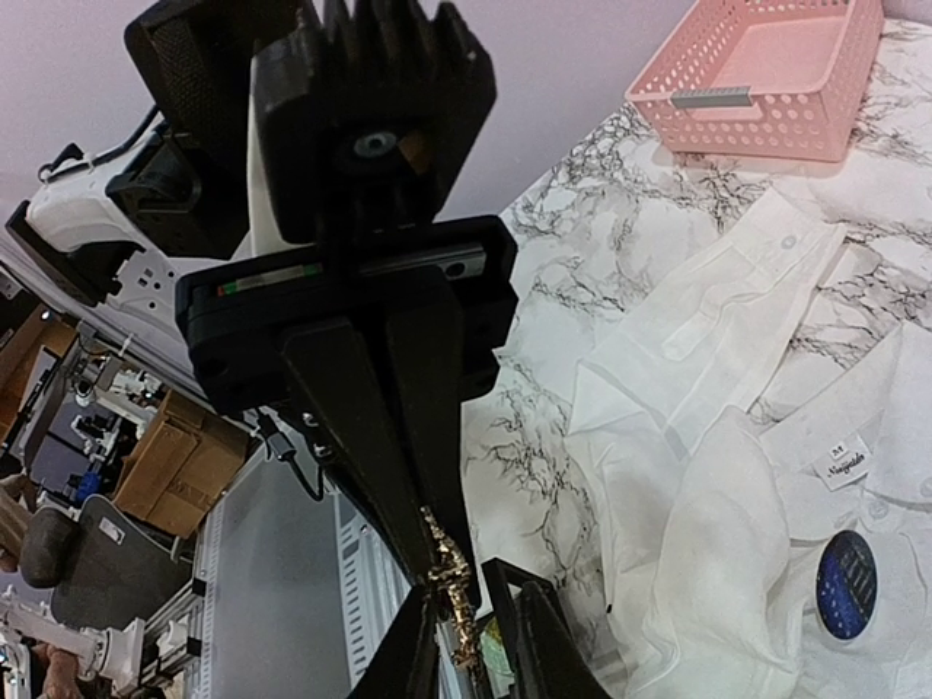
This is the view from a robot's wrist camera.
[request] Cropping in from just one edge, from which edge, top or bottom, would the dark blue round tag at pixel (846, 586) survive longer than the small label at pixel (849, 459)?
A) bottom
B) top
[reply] B)
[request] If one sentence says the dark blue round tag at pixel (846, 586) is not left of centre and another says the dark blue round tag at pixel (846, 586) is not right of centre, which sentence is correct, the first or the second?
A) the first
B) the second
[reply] A)
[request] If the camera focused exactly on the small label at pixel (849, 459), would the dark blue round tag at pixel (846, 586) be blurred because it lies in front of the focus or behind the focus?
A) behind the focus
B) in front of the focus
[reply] B)
